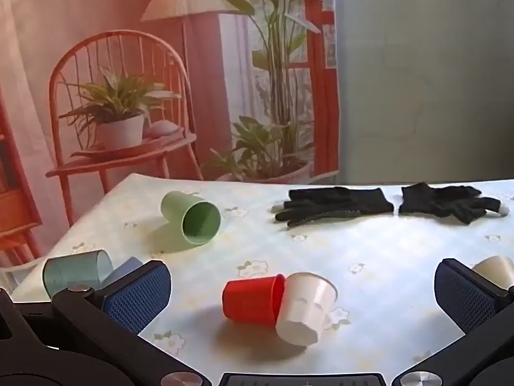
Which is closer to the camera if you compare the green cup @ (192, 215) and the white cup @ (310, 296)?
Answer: Going with the white cup.
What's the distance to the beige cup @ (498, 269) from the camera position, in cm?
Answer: I'd estimate 42.1 centimeters.
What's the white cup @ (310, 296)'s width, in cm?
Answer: Maybe 5.1 centimeters.
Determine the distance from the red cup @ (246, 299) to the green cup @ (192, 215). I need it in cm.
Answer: It's about 23.8 centimeters.
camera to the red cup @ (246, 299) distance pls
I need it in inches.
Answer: Roughly 17.5 inches from the viewpoint.
